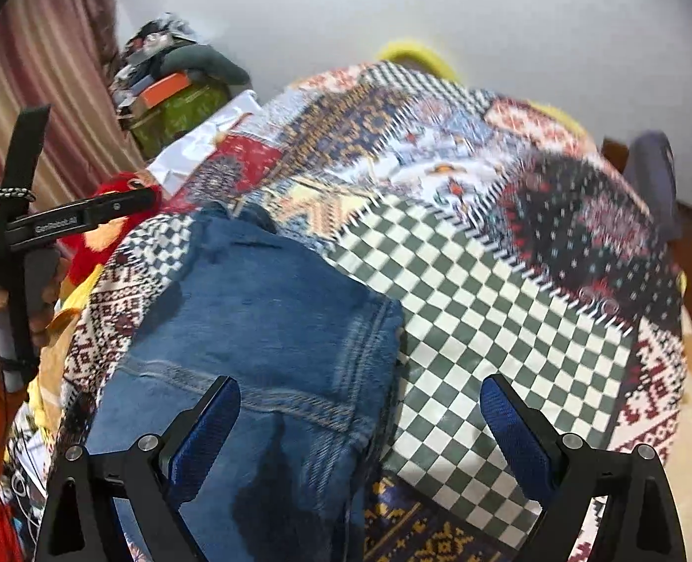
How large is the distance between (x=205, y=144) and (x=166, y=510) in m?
0.892

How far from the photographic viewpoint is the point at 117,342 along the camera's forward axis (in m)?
0.350

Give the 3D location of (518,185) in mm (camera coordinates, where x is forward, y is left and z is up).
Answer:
(277, -182, 104)

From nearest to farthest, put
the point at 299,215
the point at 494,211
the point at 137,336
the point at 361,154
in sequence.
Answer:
the point at 137,336, the point at 494,211, the point at 299,215, the point at 361,154

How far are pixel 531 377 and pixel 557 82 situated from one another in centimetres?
126.9

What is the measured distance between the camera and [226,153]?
499 millimetres

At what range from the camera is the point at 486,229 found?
248 mm

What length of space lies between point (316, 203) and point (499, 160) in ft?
0.719

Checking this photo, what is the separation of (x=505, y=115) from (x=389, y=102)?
7.92 inches

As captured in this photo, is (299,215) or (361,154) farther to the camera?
(361,154)

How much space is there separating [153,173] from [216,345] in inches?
26.56

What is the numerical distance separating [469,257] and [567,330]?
0.105 meters

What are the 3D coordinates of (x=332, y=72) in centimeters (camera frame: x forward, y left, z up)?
(54.7, 3.4, 45.1)

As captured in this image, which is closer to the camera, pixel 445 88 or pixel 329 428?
pixel 329 428

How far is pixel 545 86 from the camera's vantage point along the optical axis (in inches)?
33.07

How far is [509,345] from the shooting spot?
0.654 ft

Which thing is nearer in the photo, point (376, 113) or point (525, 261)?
point (525, 261)

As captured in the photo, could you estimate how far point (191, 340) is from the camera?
0.639 feet

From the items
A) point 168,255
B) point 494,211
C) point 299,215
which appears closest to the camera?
point 494,211

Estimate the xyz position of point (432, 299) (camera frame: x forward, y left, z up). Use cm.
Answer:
(22.7, -6.6, -1.4)

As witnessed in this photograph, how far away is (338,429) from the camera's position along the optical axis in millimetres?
138

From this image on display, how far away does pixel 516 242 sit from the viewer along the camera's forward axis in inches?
9.55

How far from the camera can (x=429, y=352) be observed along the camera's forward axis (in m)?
0.208
